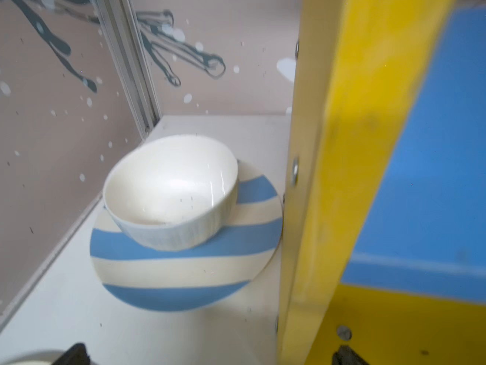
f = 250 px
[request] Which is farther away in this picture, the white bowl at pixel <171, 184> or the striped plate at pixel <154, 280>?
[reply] white bowl
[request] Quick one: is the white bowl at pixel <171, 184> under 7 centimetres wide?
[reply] No
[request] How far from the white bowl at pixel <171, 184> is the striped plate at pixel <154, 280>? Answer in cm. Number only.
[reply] 9.7
